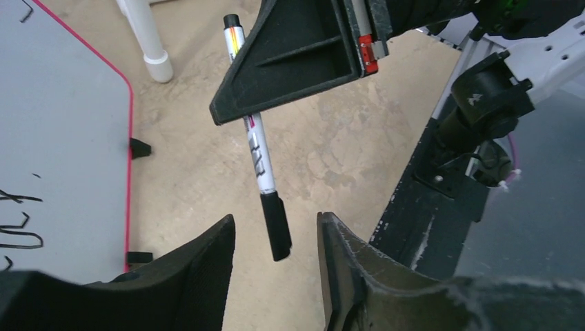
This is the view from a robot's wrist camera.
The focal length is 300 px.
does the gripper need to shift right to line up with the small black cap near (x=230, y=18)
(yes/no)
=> no
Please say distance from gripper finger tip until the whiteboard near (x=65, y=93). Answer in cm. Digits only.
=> 30.8
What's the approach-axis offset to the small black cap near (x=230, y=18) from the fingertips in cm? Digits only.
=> 8.6
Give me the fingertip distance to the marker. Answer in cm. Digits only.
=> 2.3
